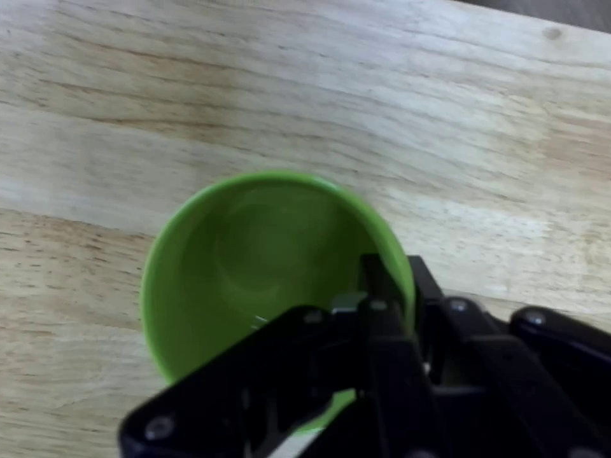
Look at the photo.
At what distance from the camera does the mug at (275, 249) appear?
21.9 cm

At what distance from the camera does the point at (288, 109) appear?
22.8 cm

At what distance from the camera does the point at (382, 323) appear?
11.9 cm

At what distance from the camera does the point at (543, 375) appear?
9.2 cm

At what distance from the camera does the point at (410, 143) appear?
23.1 cm

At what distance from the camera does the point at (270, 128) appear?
23.0 cm

